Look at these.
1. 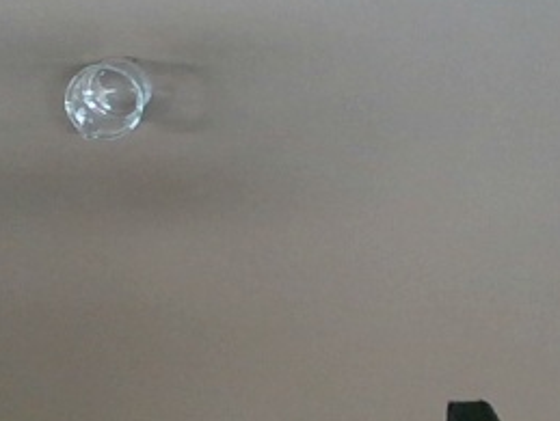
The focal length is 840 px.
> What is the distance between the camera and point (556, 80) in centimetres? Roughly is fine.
60 centimeters.
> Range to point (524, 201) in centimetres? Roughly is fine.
62 centimeters.
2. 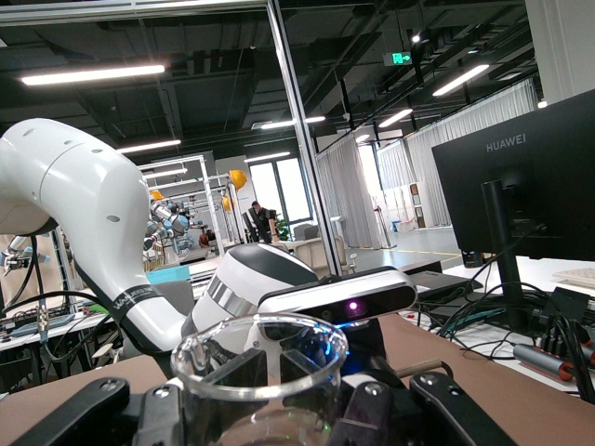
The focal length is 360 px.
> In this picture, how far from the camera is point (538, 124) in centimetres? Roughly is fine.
72 centimeters.
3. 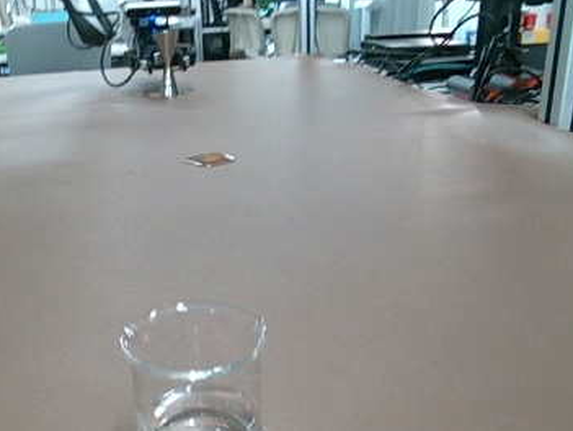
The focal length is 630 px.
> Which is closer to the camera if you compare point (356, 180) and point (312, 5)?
Point (356, 180).
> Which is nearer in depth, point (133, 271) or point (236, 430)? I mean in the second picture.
Point (236, 430).
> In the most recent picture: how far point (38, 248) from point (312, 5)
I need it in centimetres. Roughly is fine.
148 centimeters.
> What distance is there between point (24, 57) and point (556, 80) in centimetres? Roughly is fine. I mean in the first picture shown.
38 centimeters.
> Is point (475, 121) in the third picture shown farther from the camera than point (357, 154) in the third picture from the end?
Yes.
